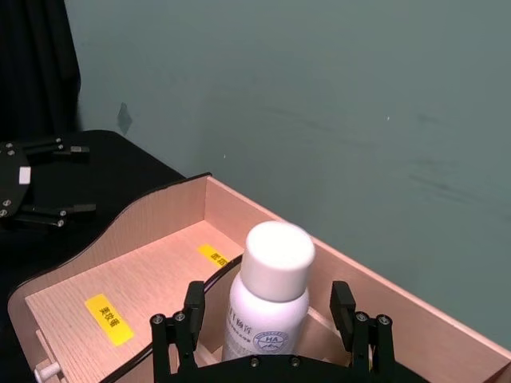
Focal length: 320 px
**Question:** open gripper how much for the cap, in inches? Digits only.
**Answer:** 1.2

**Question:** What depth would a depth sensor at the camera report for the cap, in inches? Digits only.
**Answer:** 5.8

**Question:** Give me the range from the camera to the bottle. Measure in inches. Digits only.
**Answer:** 6.0

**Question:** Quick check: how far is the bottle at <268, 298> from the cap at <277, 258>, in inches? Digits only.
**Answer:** 0.9

